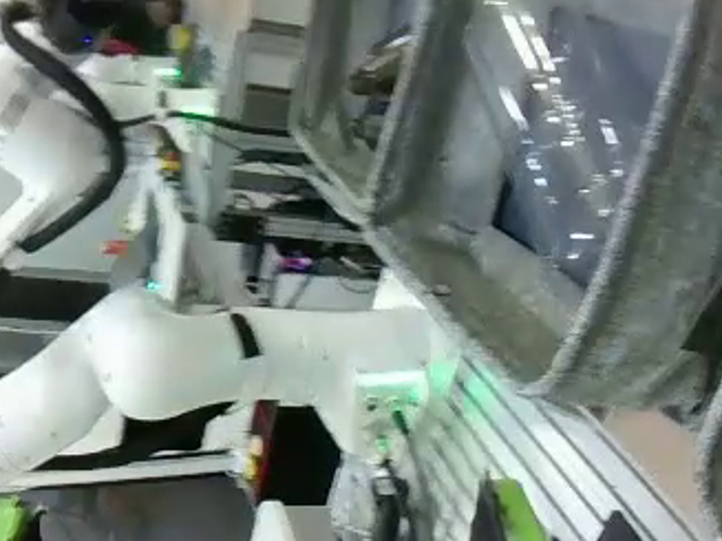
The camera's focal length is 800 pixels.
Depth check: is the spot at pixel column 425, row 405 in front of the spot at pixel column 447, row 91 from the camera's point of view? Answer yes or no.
No
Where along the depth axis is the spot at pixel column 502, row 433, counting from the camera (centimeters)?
~82 cm
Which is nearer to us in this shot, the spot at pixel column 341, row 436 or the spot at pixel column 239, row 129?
The spot at pixel column 341, row 436
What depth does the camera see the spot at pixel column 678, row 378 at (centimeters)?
~36 cm
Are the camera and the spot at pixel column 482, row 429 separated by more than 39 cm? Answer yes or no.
Yes
